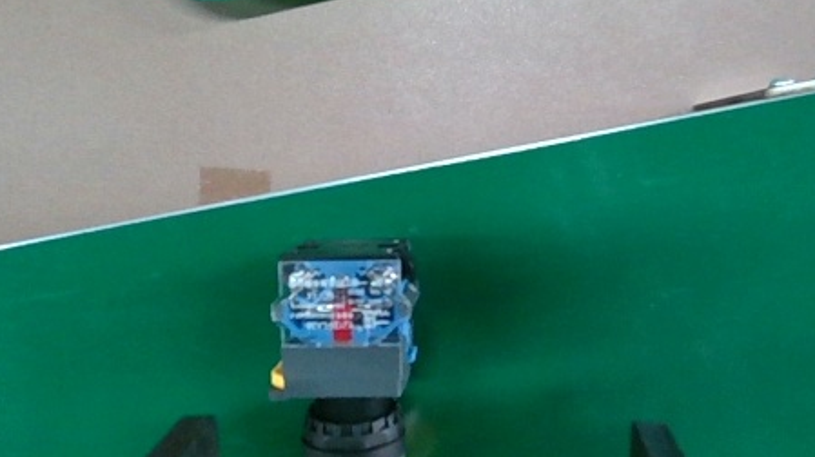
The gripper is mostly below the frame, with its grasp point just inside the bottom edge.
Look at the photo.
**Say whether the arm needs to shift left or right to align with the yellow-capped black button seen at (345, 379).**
left

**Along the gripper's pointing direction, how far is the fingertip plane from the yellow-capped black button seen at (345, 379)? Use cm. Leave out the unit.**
0.9

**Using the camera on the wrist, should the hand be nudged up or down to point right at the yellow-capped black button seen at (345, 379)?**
up

